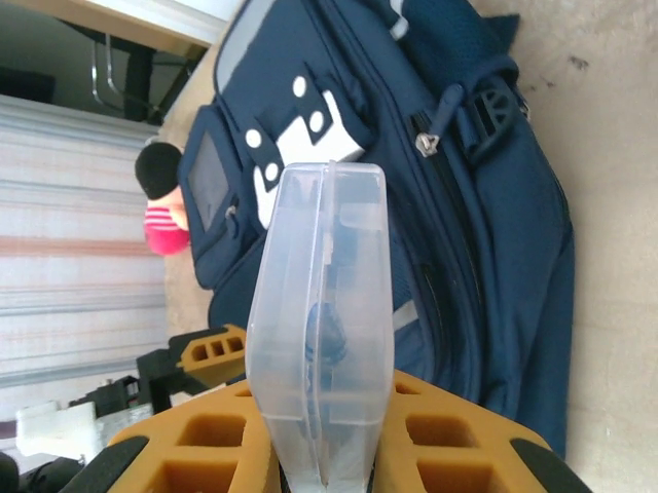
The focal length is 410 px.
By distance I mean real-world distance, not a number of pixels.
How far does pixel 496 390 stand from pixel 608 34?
190 mm

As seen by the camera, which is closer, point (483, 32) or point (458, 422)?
point (458, 422)

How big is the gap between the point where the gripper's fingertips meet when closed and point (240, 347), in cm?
20.0

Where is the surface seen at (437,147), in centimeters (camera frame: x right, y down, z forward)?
(6.1, -5.4, 22.4)

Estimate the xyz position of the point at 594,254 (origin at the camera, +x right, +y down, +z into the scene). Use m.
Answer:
(0.139, 0.005, 0.208)

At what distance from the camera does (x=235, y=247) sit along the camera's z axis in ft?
1.145

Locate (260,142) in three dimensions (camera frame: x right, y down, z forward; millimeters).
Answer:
(-53, -82, 325)

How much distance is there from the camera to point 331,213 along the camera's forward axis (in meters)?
0.076

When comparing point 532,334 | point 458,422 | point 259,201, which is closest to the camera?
point 458,422

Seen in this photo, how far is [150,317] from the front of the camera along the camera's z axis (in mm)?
812

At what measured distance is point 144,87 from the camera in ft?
8.975

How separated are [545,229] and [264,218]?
20.1cm

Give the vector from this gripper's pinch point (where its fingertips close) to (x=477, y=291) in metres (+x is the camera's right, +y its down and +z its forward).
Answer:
(0.075, -0.010, 0.110)

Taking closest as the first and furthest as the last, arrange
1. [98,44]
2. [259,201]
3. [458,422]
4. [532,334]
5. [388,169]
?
[458,422] < [532,334] < [388,169] < [259,201] < [98,44]

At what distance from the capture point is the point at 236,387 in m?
0.081

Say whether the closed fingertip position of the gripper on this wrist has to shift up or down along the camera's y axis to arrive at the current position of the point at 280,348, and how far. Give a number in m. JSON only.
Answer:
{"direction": "up", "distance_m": 0.019}

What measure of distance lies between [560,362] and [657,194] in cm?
9.1

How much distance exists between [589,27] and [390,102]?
110 millimetres

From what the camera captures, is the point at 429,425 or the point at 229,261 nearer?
the point at 429,425

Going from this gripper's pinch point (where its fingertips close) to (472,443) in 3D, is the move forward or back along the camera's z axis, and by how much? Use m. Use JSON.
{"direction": "back", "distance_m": 0.029}

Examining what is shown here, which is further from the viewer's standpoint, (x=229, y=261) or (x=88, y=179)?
(x=88, y=179)

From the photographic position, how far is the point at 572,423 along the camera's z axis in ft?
0.701

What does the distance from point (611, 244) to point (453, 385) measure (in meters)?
0.106

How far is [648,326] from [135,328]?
0.811m

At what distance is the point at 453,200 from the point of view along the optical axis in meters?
0.219

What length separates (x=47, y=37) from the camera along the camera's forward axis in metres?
2.712

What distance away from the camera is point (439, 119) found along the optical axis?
22.2cm
